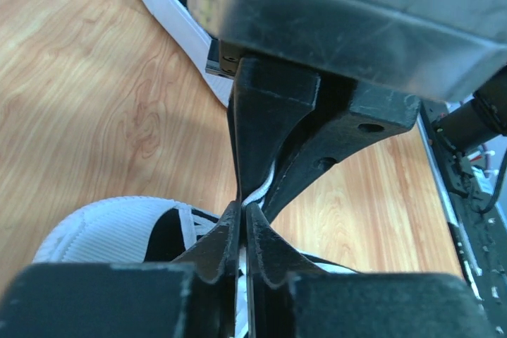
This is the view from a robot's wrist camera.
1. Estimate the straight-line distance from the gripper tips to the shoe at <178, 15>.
about 22.5 cm
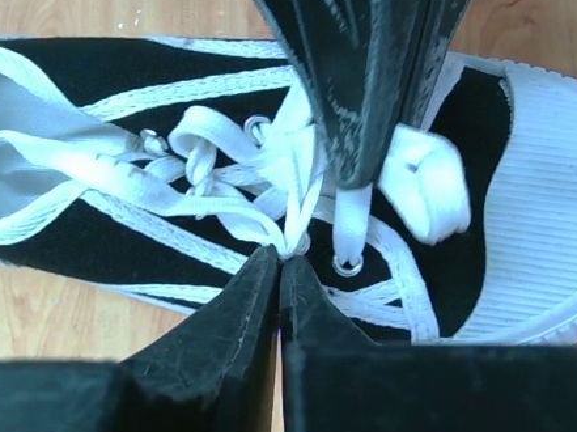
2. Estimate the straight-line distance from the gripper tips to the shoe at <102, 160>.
about 5.4 cm
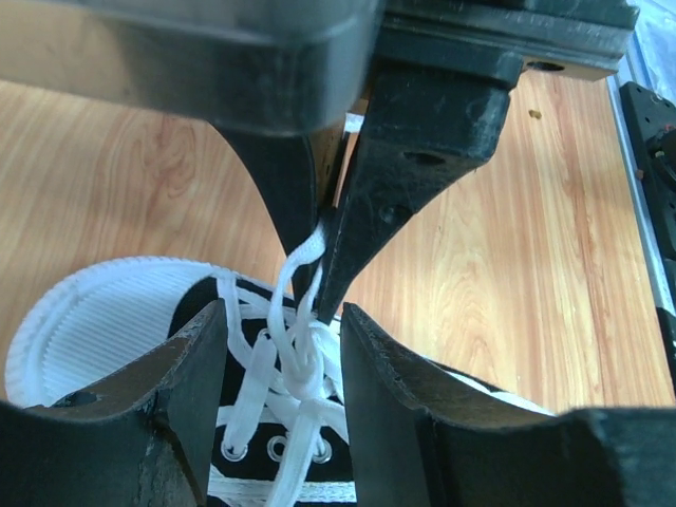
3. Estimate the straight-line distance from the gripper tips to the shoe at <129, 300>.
about 5.9 cm
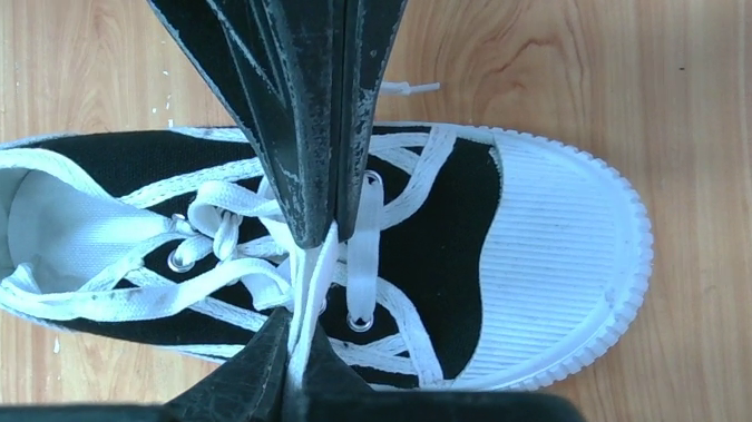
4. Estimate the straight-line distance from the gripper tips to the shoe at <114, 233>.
about 8.2 cm
